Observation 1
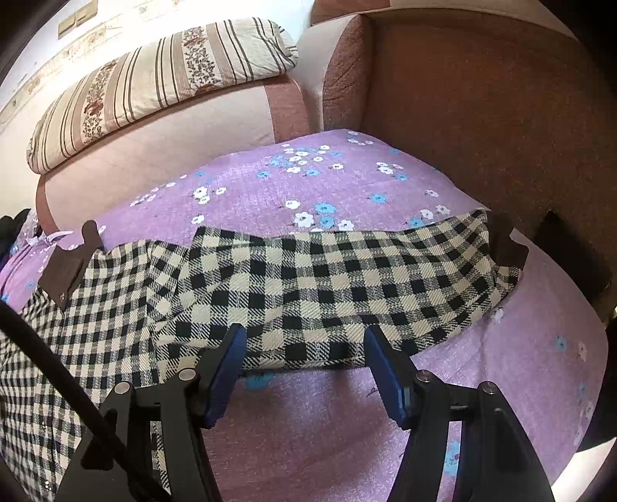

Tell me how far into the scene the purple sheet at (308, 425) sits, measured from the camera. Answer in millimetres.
132 mm from the camera.
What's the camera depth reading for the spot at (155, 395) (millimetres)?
That's 63 mm.
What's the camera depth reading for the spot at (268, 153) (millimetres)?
It's about 456 mm away.
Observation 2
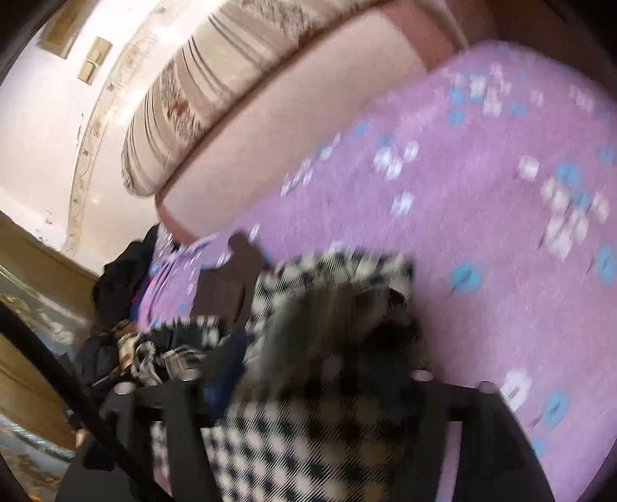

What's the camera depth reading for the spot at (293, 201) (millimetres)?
Maybe 329 mm.
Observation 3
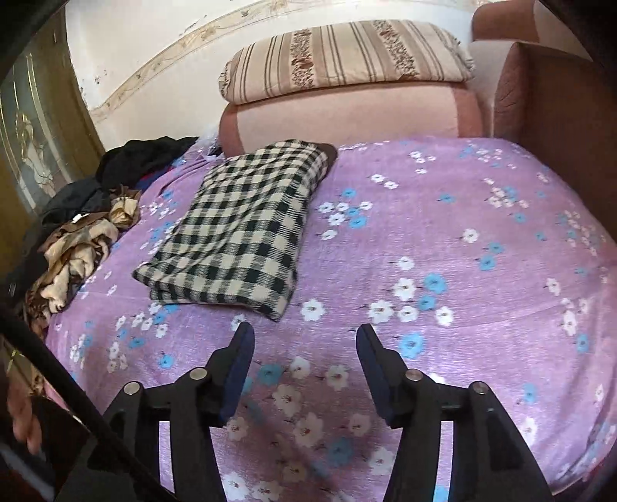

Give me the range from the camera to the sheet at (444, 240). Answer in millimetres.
Roughly 242 mm from the viewpoint.
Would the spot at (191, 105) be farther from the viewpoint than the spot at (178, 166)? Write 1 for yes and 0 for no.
1
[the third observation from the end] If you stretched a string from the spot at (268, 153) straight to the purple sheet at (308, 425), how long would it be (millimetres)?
Roughly 478 mm.
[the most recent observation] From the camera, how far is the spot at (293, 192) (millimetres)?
Roughly 267 mm.
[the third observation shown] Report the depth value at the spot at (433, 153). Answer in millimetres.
397 mm, roughly.
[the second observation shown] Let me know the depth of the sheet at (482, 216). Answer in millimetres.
Its depth is about 139 mm.
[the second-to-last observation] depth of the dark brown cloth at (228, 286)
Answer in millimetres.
309 mm or so.
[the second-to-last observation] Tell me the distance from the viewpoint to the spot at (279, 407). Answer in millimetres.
That's 148 mm.
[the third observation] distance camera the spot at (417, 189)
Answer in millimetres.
Somewhere near 323 mm.
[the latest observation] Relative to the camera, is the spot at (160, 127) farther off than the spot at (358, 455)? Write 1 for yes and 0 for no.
1
